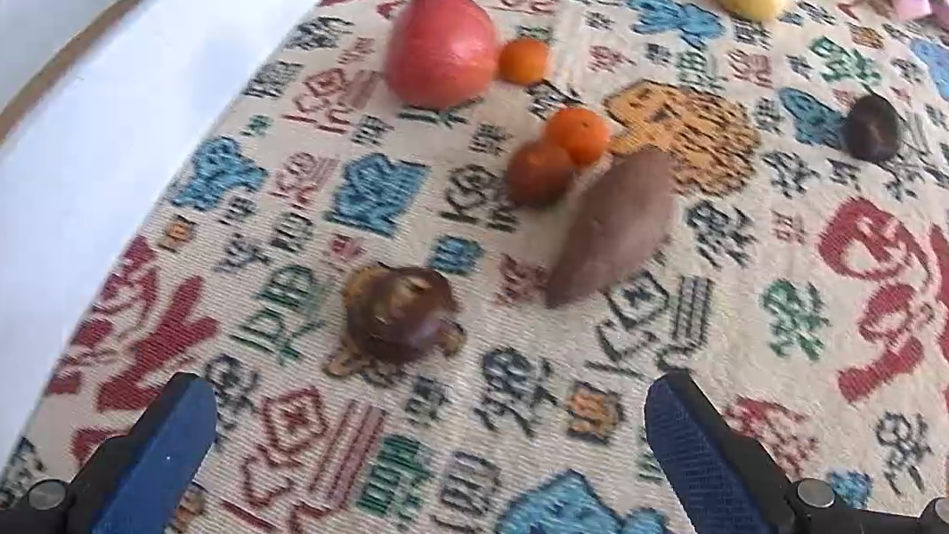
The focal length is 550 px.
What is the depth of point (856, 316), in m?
0.188
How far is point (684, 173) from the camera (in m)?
0.254
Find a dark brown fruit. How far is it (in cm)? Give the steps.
Location: (401, 311)
Endpoints: (344, 315), (454, 315)
Apparent size = 454 - 344 = 110 px
Real size ≈ 4.3 cm
Depth = focal length · real size / apparent size = 550 · 4.3 / 110 = 21.5 cm
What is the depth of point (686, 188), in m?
0.247
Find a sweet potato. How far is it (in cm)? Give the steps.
Location: (615, 225)
Endpoints: (574, 200), (647, 264)
Apparent size = √((647 - 574)² + (264 - 200)²) = 97 px
Real size ≈ 3.9 cm
Depth = focal length · real size / apparent size = 550 · 3.9 / 97 = 22.1 cm
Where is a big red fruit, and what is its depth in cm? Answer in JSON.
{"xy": [442, 49], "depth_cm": 26.6}
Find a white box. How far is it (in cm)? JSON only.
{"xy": [89, 109], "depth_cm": 23.2}
